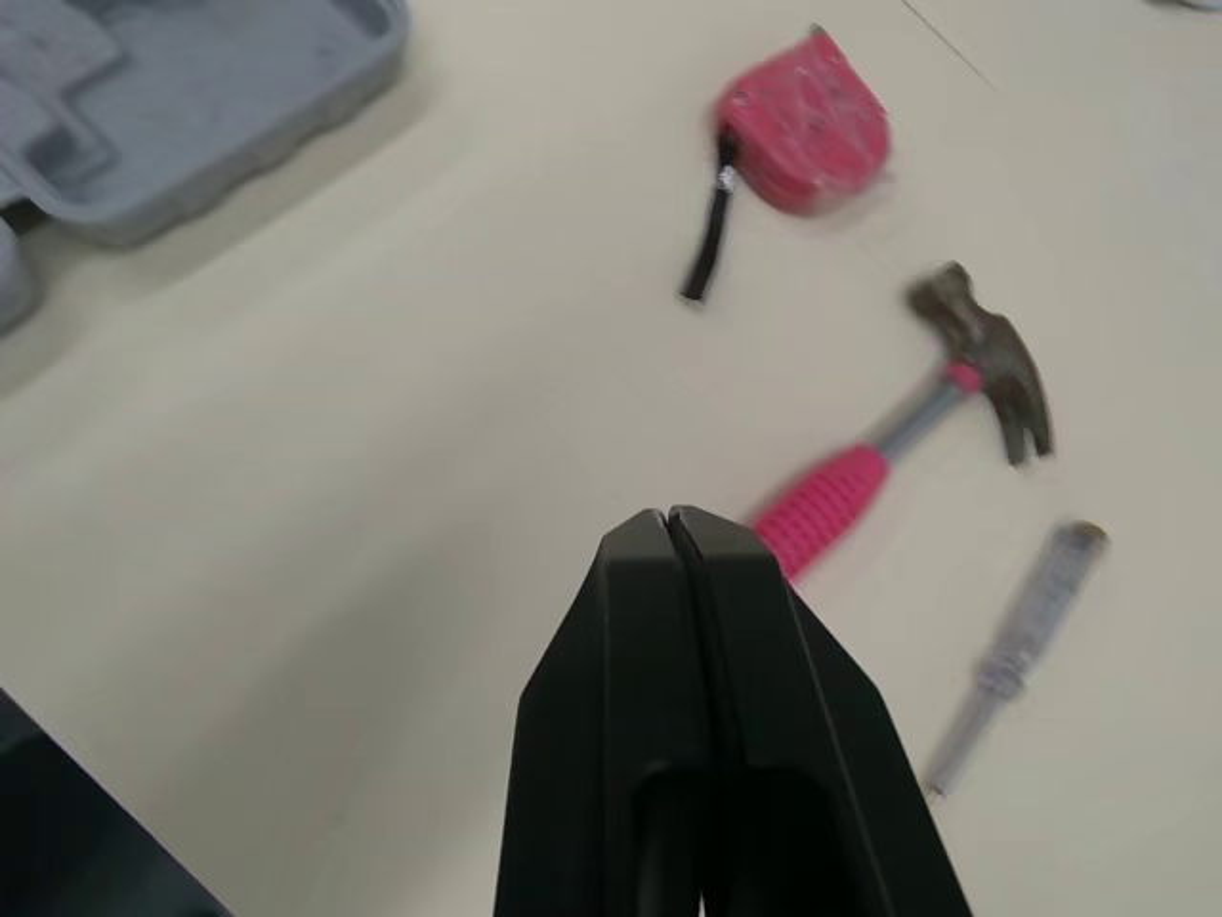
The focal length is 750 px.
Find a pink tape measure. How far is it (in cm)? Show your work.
Position in the image: (799, 123)
Edge pixels: (718, 106), (789, 211)
Size in pixels = sqrt((789 - 718)^2 + (211 - 106)^2) = 127 px
True size: about 4.5 cm
Depth = focal length * true size / size in pixels = 750 * 4.5 / 127 = 26.6 cm
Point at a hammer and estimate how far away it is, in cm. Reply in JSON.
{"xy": [990, 362], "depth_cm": 26.2}
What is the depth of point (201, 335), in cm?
20.6
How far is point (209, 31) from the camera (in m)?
0.224
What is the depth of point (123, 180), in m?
0.205
